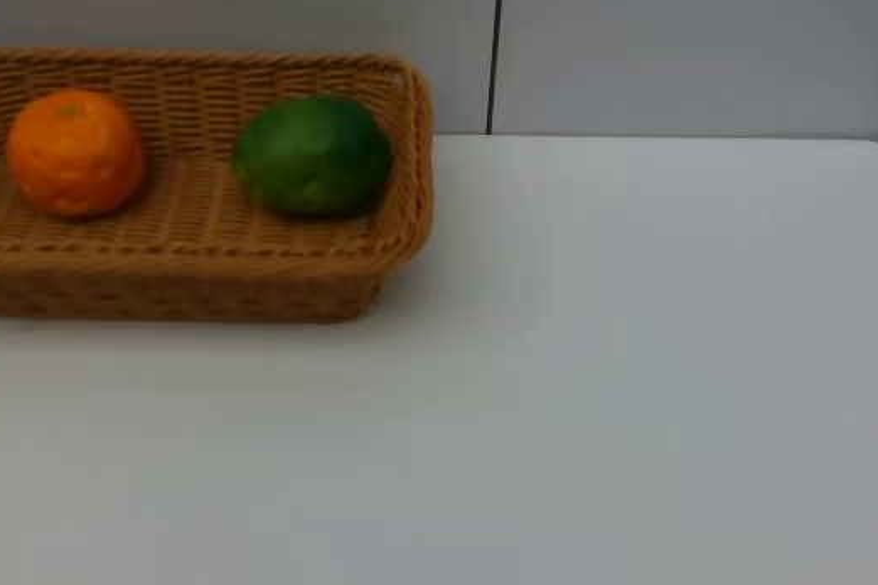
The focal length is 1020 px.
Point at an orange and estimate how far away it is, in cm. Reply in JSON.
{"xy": [76, 154], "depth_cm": 55.7}
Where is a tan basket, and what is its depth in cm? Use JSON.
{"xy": [187, 253], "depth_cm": 48.5}
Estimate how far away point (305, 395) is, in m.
0.510
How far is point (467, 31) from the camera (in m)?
0.613
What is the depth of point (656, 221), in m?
0.610
